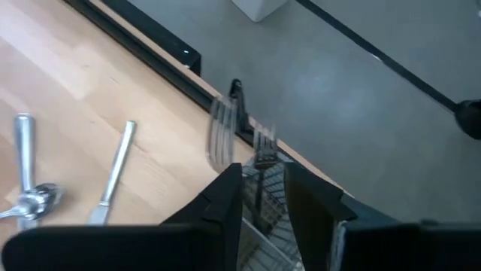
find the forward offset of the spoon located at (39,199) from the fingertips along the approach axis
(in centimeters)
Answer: 13.4 centimeters
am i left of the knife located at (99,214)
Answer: nope
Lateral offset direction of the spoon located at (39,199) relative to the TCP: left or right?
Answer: left
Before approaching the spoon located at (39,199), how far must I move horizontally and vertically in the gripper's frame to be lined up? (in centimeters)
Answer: 23.7 centimeters to the left, 11.1 centimeters down
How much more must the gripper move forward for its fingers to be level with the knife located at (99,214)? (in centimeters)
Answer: 15.2 centimeters
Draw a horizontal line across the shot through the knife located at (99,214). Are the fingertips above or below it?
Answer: above
